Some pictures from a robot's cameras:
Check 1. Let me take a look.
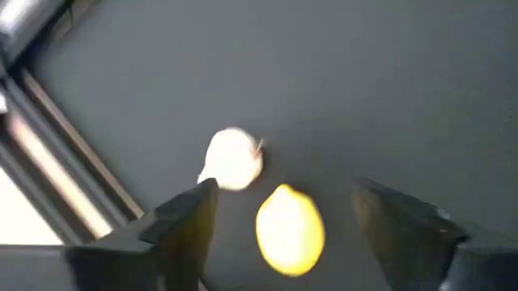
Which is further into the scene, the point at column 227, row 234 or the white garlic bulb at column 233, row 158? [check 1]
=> The point at column 227, row 234
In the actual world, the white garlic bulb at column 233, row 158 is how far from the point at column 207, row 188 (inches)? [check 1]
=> Around 4.8 inches
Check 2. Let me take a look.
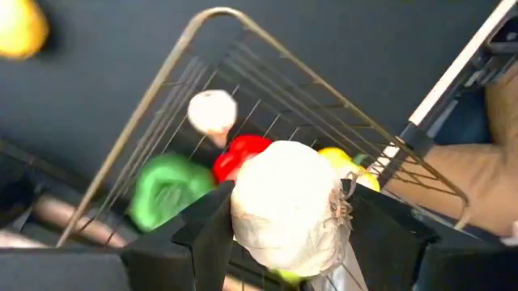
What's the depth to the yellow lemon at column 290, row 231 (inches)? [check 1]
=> Around 8.1 inches
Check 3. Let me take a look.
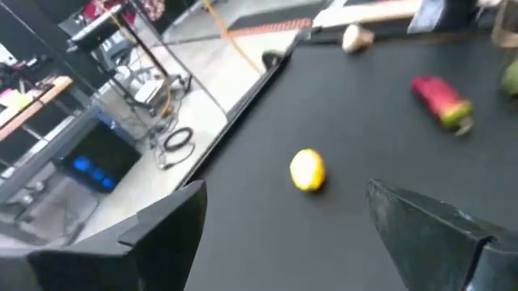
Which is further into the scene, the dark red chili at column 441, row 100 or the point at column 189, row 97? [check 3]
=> The point at column 189, row 97
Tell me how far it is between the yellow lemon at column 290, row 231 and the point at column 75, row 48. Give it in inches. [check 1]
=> Around 11.3 inches
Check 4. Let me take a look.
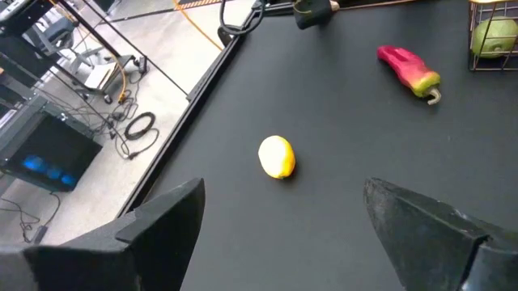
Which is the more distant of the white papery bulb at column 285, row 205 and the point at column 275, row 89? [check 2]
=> The point at column 275, row 89
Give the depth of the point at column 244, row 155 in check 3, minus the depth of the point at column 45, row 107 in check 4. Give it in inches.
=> -61.0 inches
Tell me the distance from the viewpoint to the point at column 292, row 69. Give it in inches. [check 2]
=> Around 11.6 inches
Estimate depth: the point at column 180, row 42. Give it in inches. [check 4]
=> Around 110.1 inches
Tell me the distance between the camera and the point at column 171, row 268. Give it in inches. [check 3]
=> Around 3.0 inches
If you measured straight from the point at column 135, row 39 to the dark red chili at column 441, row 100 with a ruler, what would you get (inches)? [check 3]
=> Around 125.2 inches
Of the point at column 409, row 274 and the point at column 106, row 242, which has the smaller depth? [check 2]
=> The point at column 409, row 274
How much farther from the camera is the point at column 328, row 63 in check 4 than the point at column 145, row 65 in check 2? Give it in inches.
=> 8.4 inches
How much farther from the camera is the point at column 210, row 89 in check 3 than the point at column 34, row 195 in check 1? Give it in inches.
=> 96.6 inches
